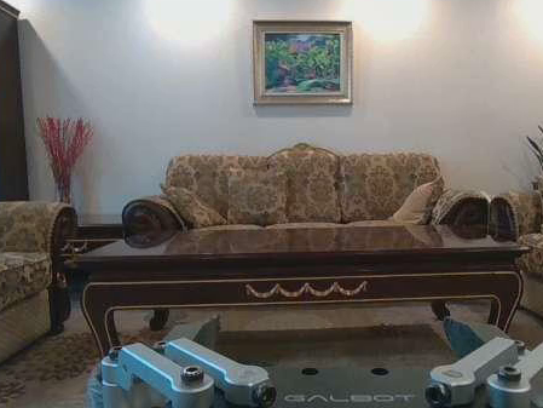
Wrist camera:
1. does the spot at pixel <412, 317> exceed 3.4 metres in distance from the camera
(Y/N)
N
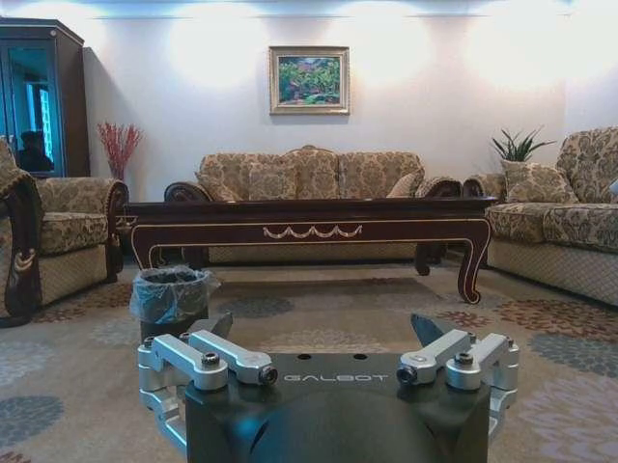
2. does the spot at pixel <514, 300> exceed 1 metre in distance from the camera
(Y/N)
Y
